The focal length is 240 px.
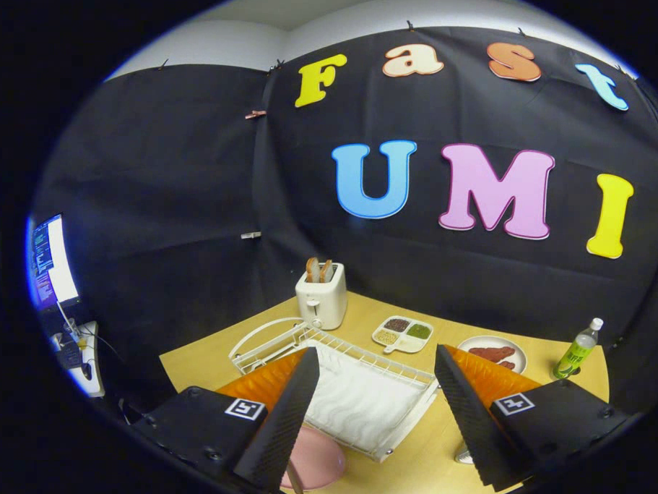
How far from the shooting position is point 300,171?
0.978m

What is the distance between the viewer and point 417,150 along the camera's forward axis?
2.151 ft

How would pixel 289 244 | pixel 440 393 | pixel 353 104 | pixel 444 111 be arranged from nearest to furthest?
1. pixel 440 393
2. pixel 444 111
3. pixel 353 104
4. pixel 289 244

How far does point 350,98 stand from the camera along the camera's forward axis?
0.740 meters

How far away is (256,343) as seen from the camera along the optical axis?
61.3 cm

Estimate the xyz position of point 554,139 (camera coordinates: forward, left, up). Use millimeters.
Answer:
(368, -608, 375)

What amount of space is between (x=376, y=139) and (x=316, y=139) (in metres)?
0.277

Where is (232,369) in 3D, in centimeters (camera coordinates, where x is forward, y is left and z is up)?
(50.0, 27.1, -35.2)

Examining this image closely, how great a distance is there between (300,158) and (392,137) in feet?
1.392

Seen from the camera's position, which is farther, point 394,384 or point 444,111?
point 444,111

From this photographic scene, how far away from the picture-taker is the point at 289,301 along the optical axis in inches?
33.87

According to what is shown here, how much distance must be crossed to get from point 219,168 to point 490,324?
1314 millimetres

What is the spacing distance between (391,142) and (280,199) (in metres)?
0.596

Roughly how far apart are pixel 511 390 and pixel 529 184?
685 mm

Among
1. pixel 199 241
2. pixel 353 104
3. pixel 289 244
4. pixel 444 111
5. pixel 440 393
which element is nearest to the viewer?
pixel 440 393

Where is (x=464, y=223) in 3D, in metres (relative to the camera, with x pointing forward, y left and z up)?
(0.624, -0.403, 0.084)

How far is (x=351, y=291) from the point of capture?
97.8cm

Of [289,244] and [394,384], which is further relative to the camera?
[289,244]

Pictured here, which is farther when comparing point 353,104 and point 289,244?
point 289,244

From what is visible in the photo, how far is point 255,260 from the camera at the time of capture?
1173 millimetres

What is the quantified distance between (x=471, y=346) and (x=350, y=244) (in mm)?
596

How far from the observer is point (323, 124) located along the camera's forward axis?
33.33 inches

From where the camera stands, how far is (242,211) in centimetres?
108.2
